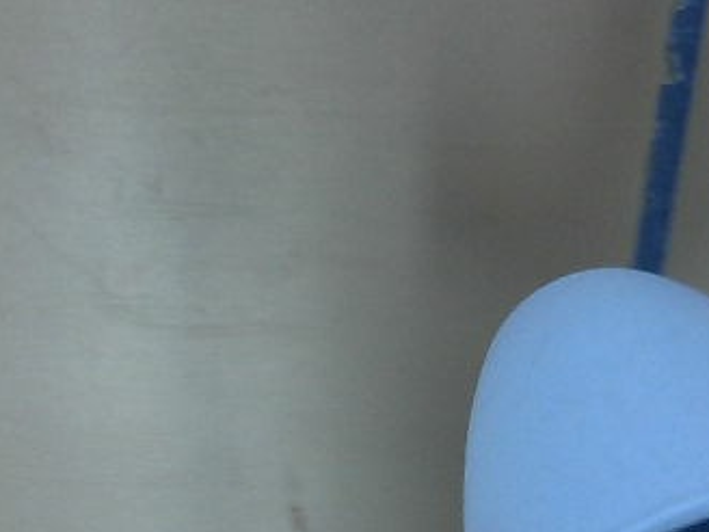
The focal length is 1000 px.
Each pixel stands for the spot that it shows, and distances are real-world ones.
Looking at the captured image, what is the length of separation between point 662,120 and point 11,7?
191 mm

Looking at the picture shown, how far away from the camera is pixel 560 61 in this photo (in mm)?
291

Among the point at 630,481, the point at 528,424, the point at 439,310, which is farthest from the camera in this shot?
the point at 439,310

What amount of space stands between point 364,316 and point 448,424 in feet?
0.15

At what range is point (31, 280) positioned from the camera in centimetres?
31.2

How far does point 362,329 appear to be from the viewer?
315 mm

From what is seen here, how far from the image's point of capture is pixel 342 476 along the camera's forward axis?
328 millimetres

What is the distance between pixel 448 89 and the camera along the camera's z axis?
29.4cm

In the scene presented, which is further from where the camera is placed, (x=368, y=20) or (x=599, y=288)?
(x=368, y=20)

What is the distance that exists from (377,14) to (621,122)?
7.9cm

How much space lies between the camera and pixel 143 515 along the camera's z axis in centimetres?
33.3

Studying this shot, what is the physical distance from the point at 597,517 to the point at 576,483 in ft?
0.04

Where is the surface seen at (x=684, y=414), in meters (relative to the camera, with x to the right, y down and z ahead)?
(0.047, 0.021, 0.141)

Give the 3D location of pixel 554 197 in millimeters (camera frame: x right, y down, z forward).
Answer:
(61, -21, 302)

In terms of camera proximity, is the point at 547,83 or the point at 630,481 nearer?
the point at 630,481

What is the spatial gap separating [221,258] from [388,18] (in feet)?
0.29

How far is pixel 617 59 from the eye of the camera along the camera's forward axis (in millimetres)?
291

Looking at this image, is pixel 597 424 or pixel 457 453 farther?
pixel 457 453

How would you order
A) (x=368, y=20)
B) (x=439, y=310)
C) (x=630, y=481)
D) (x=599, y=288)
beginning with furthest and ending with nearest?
1. (x=439, y=310)
2. (x=368, y=20)
3. (x=599, y=288)
4. (x=630, y=481)

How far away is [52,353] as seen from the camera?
1.046ft

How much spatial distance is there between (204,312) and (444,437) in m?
0.09

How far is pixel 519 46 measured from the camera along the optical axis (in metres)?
0.29

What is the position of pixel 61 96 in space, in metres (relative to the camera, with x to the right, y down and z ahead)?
(-0.085, -0.049, 0.297)
